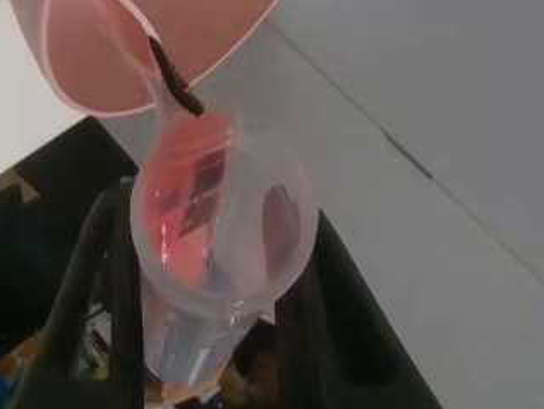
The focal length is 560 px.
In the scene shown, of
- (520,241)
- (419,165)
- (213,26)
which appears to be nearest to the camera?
(213,26)

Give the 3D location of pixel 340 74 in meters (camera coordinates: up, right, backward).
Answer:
(0.095, 0.048, -0.432)

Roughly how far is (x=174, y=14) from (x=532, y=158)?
0.715 feet

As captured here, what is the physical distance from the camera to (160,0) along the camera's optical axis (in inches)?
11.28

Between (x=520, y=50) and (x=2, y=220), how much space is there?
79.1cm

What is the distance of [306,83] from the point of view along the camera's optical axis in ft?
1.512

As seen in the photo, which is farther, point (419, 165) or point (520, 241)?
point (419, 165)

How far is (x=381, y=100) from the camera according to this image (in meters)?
0.417

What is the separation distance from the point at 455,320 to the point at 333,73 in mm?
210

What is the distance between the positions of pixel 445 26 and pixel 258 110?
8.00 inches

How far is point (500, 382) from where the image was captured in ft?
1.476

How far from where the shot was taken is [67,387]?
77 mm

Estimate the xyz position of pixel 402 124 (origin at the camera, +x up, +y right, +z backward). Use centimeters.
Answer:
(5.5, 8.7, -41.6)

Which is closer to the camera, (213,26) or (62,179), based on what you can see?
(213,26)

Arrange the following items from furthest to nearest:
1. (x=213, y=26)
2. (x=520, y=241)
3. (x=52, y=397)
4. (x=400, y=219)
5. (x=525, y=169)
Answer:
(x=400, y=219), (x=520, y=241), (x=525, y=169), (x=213, y=26), (x=52, y=397)

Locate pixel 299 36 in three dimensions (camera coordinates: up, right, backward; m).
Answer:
(0.126, 0.018, -0.440)

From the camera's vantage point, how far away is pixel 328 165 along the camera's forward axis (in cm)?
48.5

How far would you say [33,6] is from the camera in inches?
6.99

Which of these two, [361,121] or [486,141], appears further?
[361,121]

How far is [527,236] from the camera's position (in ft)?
1.289

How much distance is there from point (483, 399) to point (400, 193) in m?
0.169

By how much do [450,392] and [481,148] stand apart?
0.201 m

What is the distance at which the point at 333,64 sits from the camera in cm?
43.1
